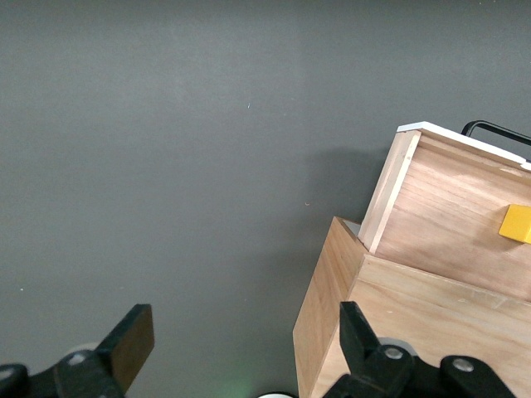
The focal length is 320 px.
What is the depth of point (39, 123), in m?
0.58
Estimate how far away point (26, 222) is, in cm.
62.6
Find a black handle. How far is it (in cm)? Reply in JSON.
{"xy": [485, 124], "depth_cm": 44.4}
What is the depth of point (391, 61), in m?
0.55
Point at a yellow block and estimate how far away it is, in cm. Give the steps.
Position in the image: (515, 228)
Opposite edges: (514, 240), (519, 205)
Apparent span = √((519 − 514)² + (240 − 205)²) = 35 px
Physical span ≈ 5.3 cm
Depth = focal length × physical span ÷ apparent span = 320 × 5.3 ÷ 35 = 48.5 cm
